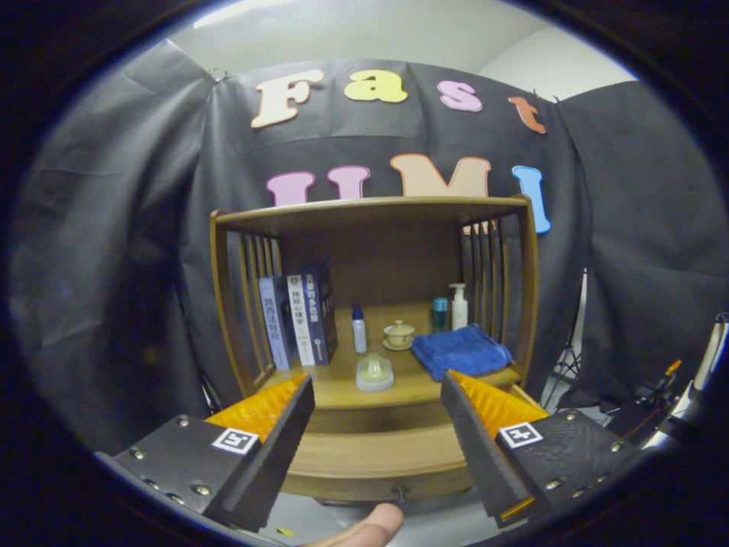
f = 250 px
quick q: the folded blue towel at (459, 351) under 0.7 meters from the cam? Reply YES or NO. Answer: YES
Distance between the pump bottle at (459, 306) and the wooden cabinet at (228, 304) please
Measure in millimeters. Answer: My estimate is 589 millimeters.
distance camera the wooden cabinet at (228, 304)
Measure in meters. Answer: The depth is 0.414 meters.
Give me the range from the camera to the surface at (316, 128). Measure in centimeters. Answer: It's about 78.7 centimeters away.
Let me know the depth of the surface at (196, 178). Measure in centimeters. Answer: The camera is 66.4 centimeters from the surface at (196, 178).
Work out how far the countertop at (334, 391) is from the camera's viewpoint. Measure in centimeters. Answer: About 46.3 centimeters from the camera.
